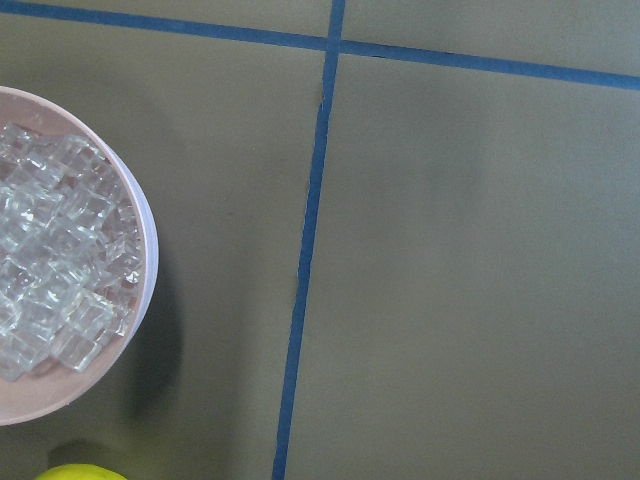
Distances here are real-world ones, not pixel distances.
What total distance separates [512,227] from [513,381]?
123 millimetres

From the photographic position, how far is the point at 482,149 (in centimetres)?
36.0

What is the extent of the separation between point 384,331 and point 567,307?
14.6cm

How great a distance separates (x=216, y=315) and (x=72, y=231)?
121 mm

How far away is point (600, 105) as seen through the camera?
35.8 cm

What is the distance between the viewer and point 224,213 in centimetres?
36.4

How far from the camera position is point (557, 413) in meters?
0.37

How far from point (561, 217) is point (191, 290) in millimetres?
297

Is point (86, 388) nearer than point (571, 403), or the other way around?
point (86, 388)

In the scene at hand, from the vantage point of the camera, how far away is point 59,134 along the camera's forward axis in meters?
0.31

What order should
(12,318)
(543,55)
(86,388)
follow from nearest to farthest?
(86,388) < (12,318) < (543,55)

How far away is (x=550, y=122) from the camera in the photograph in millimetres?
359

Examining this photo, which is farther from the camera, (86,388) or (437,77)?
(437,77)

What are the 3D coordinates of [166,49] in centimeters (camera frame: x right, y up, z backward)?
(-12.0, 14.7, -35.8)

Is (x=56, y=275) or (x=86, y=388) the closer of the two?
(x=86, y=388)

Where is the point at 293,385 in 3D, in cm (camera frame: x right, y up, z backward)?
(-2.2, -11.7, -36.9)

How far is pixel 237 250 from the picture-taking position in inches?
14.37

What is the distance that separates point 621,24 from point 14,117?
44.5 centimetres

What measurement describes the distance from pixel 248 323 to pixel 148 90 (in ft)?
0.65

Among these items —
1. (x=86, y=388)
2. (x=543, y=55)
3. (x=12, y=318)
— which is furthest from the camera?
(x=543, y=55)

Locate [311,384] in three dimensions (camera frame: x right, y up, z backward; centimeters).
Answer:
(-0.8, -11.7, -36.9)

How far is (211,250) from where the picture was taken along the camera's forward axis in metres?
0.36

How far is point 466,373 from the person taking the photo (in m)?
0.37
